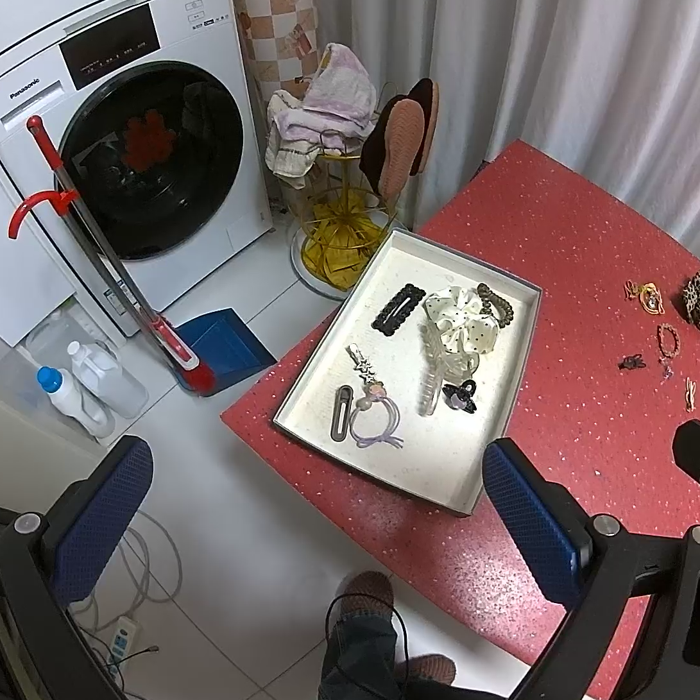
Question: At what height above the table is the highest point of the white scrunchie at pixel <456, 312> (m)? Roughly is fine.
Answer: 0.05

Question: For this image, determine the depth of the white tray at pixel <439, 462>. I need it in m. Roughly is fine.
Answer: 0.37

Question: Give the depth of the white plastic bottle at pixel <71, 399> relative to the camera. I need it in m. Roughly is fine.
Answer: 0.83

